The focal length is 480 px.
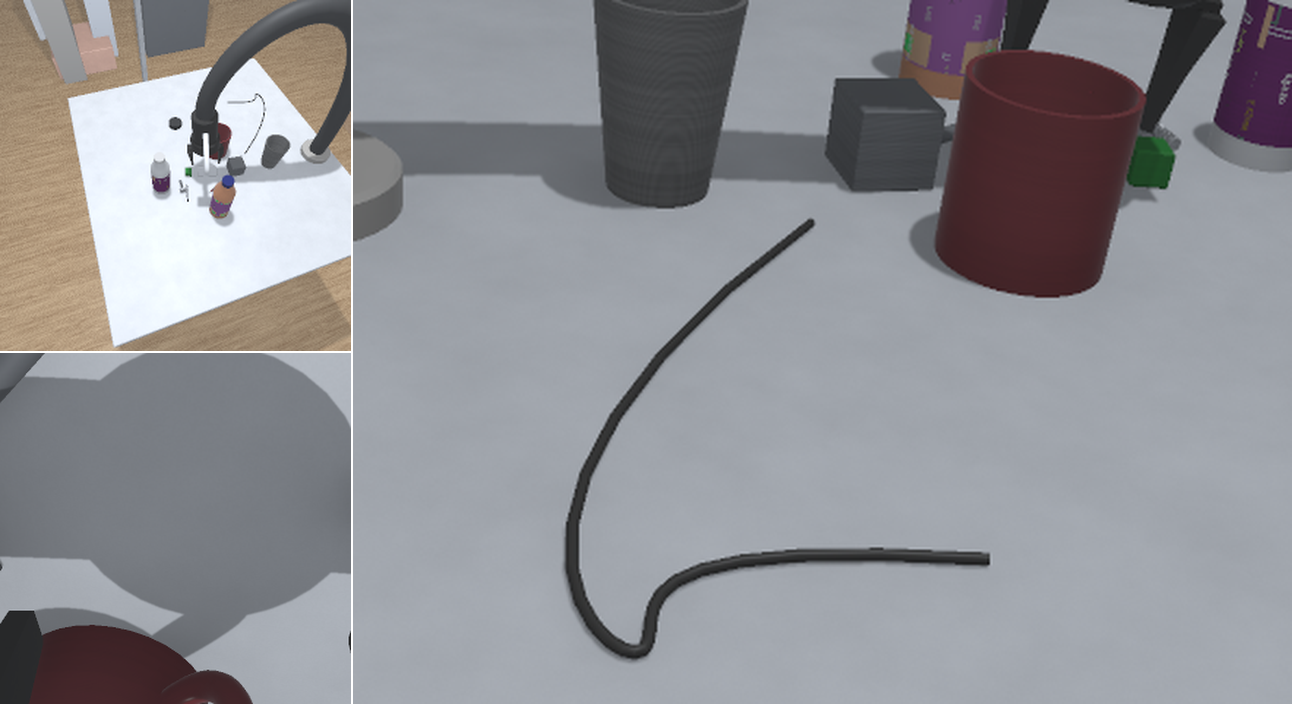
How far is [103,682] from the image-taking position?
15.2 cm

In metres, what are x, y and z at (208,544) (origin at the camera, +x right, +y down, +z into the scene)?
(0.010, 0.005, 0.146)

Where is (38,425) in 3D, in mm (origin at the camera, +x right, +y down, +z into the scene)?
(-37, -27, 133)

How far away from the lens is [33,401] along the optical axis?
0.423ft

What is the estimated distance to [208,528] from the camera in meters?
0.143

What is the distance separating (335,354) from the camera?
4.39 inches

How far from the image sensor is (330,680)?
0.173 meters

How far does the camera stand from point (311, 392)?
0.384ft

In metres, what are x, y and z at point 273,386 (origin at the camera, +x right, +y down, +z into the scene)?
(0.024, -0.034, 0.118)

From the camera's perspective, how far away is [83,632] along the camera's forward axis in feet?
0.560

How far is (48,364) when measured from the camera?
12.3 centimetres

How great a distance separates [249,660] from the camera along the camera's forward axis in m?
0.173

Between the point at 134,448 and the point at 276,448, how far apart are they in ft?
0.125
